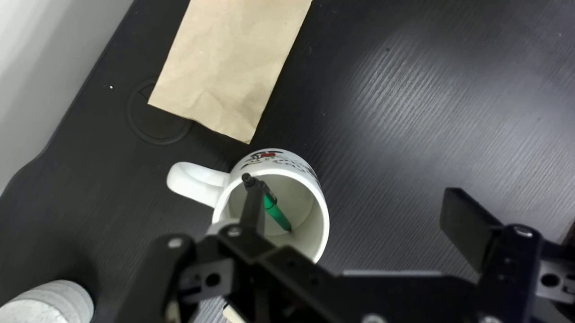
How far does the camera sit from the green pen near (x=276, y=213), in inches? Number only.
11
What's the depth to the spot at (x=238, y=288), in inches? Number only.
5
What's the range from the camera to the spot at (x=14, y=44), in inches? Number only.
15
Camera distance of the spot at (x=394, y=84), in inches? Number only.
13
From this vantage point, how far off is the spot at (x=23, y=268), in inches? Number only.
14
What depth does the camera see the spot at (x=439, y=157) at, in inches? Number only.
14
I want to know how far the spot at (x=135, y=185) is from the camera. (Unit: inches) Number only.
13
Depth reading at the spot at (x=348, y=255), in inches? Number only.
14
